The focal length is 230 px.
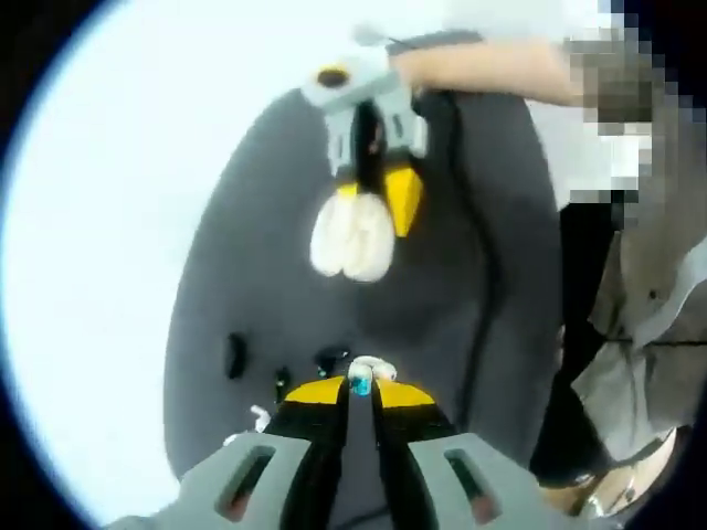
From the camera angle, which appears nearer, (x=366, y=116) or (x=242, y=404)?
(x=366, y=116)

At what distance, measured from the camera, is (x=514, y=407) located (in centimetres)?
10.3

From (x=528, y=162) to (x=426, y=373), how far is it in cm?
18.5

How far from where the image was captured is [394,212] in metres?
0.17

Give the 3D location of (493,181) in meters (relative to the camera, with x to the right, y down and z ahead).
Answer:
(0.106, -0.073, 0.155)

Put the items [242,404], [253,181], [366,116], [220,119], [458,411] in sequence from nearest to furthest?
[458,411], [366,116], [242,404], [253,181], [220,119]

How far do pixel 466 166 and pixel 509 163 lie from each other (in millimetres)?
39

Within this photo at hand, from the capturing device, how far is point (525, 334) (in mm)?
116

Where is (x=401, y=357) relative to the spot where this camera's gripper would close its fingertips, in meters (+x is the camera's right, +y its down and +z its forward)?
(0.031, 0.008, 0.029)

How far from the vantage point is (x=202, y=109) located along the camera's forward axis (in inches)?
17.20

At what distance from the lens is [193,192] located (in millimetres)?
492

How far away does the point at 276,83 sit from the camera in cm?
52.8

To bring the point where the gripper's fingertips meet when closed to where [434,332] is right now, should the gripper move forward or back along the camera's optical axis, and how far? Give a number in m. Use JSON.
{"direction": "forward", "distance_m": 0.023}

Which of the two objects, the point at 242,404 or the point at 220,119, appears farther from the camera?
the point at 220,119

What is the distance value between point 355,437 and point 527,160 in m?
0.26

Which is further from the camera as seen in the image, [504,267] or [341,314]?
[341,314]

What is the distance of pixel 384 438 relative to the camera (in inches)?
2.37

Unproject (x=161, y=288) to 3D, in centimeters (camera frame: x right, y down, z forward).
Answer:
(-50.9, 4.2, 43.7)

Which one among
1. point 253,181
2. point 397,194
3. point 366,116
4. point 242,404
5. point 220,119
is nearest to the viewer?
point 397,194

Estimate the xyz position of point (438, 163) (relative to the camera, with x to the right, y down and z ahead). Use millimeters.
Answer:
(70, -98, 187)

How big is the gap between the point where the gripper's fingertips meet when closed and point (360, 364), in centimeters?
0.3

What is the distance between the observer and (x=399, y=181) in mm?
162

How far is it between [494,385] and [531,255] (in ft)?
0.29

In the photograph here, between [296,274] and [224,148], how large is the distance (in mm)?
590

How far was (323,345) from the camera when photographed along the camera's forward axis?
189 mm

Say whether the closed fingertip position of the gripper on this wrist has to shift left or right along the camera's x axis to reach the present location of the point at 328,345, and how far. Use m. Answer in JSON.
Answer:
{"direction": "left", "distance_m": 0.024}

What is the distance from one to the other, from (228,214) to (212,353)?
0.874ft
